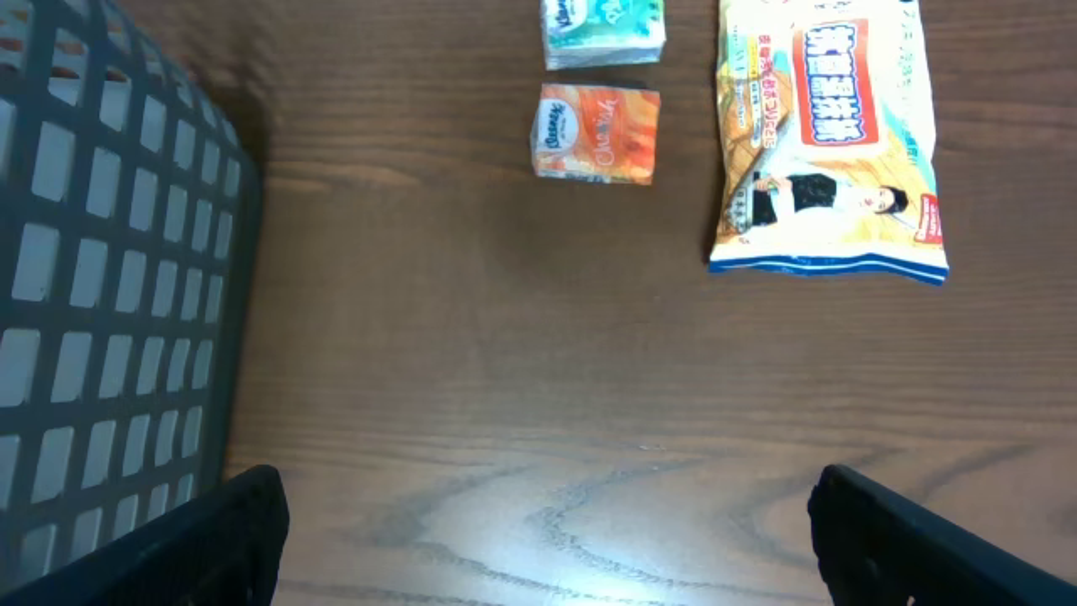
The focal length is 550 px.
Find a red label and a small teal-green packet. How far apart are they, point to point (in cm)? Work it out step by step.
Red label: at (838, 123), depth: about 31.0 cm
Small teal-green packet: at (599, 32), depth: about 33.3 cm
Difference in the image plane: about 14.8 cm
Depth difference = 33.3 - 31.0 = 2.3 cm
Straight-line distance = sqrt(difference in the image plane^2 + depth difference^2) = sqrt(14.8^2 + 2.3^2) = 15.0 cm
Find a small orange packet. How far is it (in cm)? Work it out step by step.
Location: (596, 120)
Opposite edges: (532, 129), (655, 138)
Apparent size = sqrt((655 - 532)^2 + (138 - 129)^2) = 123 px
Physical size: about 7.3 cm
Distance from the camera = focal length * physical size / apparent size = 550 * 7.3 / 123 = 32.6 cm
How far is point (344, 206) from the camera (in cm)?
35.8
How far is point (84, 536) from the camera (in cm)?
21.8
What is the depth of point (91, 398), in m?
0.216
